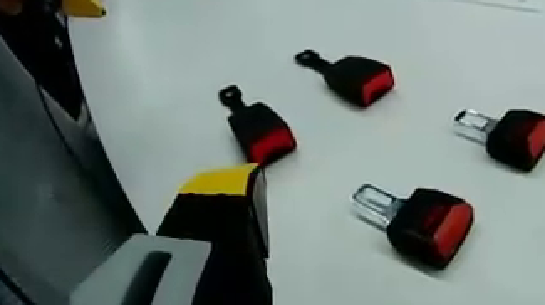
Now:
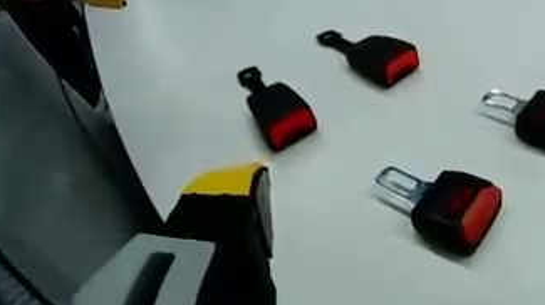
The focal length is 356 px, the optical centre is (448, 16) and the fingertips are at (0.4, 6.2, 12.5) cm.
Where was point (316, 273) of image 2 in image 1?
[299, 287]
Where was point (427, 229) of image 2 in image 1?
[403, 244]
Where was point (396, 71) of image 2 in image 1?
[372, 91]
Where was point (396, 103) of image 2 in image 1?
[372, 122]
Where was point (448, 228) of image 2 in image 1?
[422, 243]
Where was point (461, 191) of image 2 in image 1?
[434, 208]
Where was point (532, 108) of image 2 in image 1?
[503, 127]
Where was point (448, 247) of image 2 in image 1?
[423, 261]
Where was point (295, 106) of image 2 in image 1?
[275, 126]
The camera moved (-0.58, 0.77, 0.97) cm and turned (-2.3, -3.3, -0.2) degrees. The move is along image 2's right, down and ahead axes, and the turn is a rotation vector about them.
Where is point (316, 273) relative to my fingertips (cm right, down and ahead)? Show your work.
Same point in image 1: (299, 287)
Lens distortion: too large to triangulate
Estimated depth ≈ 17.4 cm
Right of the camera ≈ -8.6 cm
Down from the camera ≈ 16.7 cm
From the fingertips = (right, down, depth) − fingertips = (-8.6, 16.7, 17.4) − (0.4, 6.2, 12.5) = (-9.0, 10.5, 4.9) cm
Between the fingers? no
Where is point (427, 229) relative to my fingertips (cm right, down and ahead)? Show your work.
Same point in image 1: (403, 244)
Lens distortion: too large to triangulate
Estimated depth ≈ 19.4 cm
Right of the camera ≈ -1.3 cm
Down from the camera ≈ 13.4 cm
From the fingertips = (right, down, depth) − fingertips = (-1.3, 13.4, 19.4) − (0.4, 6.2, 12.5) = (-1.7, 7.2, 6.9) cm
Between the fingers? no
